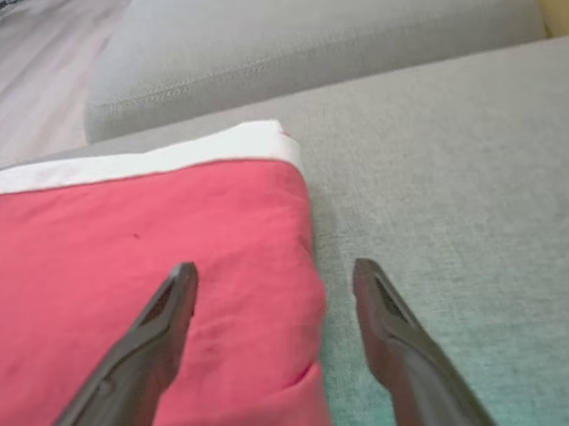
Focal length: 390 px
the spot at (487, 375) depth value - 4.3 inches
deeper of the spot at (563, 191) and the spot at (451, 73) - the spot at (451, 73)
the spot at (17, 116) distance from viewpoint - 54.2 inches
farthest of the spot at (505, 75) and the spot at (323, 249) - the spot at (505, 75)
